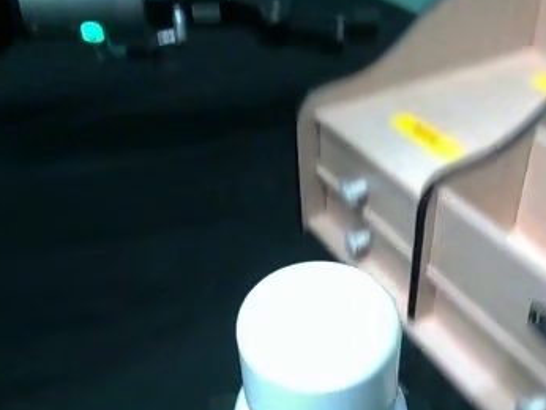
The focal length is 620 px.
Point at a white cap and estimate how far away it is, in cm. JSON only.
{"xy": [297, 383], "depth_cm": 11.4}
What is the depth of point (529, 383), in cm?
27.1
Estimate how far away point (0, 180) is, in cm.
47.2
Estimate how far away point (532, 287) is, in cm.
24.3
